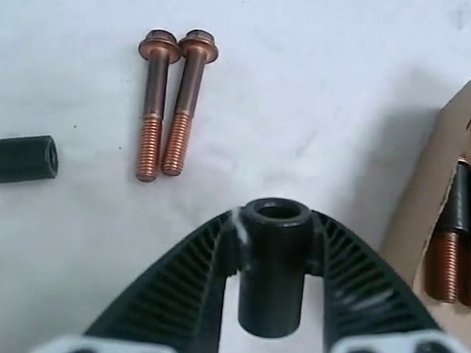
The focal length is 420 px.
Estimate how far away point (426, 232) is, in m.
0.171
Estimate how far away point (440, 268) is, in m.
0.202
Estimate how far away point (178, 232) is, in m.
0.189
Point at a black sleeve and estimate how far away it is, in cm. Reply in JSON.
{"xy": [275, 278], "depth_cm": 12.1}
